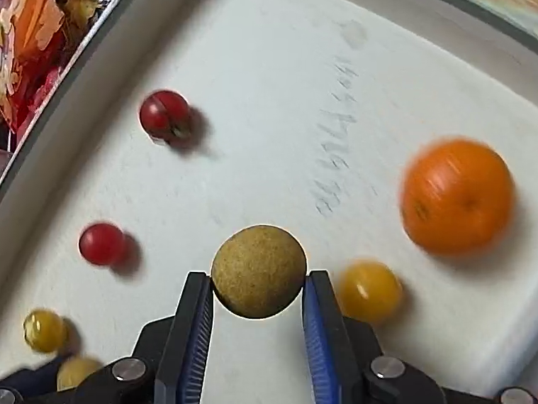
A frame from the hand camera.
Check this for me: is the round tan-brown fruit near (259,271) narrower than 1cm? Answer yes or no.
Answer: no
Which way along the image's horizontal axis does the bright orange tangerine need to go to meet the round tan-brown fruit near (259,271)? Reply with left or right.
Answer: left
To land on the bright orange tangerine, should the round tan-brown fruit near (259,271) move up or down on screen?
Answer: up
